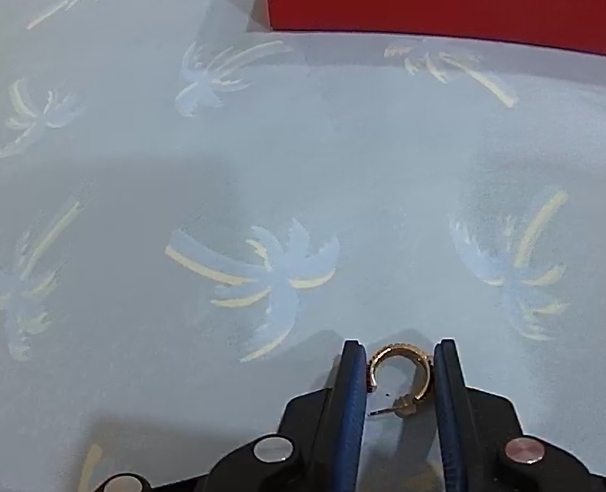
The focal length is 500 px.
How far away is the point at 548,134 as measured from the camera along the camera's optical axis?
6.38 inches

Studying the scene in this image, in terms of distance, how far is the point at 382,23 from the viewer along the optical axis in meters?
0.188

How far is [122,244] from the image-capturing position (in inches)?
5.96

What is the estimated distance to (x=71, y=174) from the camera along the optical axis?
167mm

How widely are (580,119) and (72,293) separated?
18.9 centimetres

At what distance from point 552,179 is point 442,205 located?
0.138 ft

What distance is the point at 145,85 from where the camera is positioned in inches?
7.33

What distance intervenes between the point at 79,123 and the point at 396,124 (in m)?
0.122

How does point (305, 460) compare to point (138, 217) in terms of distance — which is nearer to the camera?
point (305, 460)

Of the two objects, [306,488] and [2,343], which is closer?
[306,488]

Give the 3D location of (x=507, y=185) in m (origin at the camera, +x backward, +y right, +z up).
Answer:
(-0.152, 0.066, 0.020)

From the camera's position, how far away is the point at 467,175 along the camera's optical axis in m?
0.155

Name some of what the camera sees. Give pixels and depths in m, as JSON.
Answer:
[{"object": "counter", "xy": [317, 153], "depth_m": 0.164}, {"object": "earring", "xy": [400, 376], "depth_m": 0.126}, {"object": "red tray", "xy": [504, 10], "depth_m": 0.173}]

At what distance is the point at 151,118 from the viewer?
0.581 feet

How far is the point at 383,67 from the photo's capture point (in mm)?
182

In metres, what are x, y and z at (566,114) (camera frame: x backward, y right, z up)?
(-0.166, 0.099, 0.051)

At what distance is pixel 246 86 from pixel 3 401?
0.139 metres

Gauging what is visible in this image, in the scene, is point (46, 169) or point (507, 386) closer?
point (507, 386)
